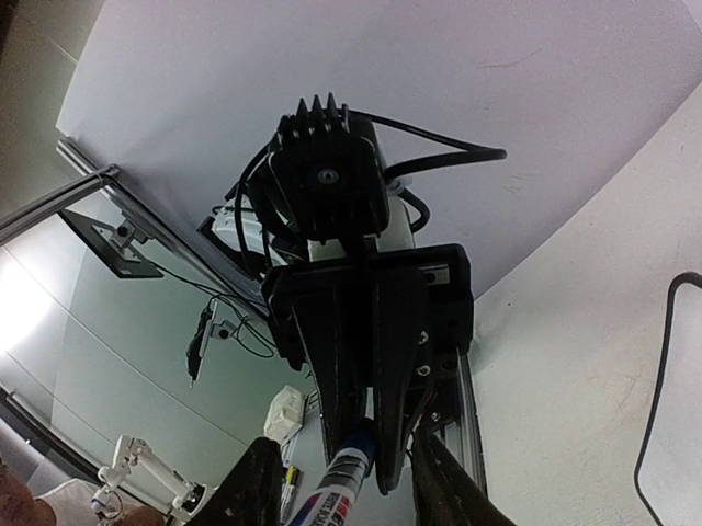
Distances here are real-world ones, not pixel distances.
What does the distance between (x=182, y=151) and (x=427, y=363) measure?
661 millimetres

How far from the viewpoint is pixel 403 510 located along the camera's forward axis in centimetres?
44.9

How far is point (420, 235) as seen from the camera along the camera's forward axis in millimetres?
677

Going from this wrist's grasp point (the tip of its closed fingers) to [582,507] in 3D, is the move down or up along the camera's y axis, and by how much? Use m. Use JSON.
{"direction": "down", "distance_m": 0.186}

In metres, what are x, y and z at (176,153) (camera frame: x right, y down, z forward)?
(-0.327, -0.216, 0.673)

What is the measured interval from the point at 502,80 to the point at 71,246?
161.4cm

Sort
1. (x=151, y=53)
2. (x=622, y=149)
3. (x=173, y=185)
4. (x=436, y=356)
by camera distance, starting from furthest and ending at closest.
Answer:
(x=173, y=185)
(x=151, y=53)
(x=622, y=149)
(x=436, y=356)

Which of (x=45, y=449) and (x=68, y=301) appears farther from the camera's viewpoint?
(x=45, y=449)

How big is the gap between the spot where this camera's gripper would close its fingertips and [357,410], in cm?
4.3

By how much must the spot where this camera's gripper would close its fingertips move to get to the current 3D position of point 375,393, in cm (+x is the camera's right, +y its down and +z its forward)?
(1.0, -0.4, 3.8)

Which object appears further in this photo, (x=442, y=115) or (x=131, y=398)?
(x=131, y=398)

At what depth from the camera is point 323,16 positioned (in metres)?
0.52

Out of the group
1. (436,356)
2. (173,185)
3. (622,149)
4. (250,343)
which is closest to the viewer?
(436,356)

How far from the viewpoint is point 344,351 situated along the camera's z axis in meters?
0.15

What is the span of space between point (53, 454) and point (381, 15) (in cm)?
405.0

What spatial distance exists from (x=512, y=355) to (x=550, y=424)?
5.80 inches

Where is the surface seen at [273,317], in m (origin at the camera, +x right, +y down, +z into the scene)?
(-0.033, 0.026, 0.179)

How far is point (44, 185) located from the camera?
121.0 centimetres

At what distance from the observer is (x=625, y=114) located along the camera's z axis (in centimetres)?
50.1

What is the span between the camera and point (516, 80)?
0.52 meters

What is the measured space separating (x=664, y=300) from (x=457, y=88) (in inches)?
17.17

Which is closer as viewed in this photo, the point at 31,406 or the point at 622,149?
the point at 622,149

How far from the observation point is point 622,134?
51.9 cm

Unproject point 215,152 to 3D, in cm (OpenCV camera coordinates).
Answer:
(-23.9, -20.8, 66.2)

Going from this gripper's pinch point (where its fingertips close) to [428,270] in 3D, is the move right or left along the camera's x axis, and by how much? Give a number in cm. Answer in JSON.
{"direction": "right", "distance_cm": 3.8}

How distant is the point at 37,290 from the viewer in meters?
1.49

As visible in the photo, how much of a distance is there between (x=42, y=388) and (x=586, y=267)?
117.69 inches
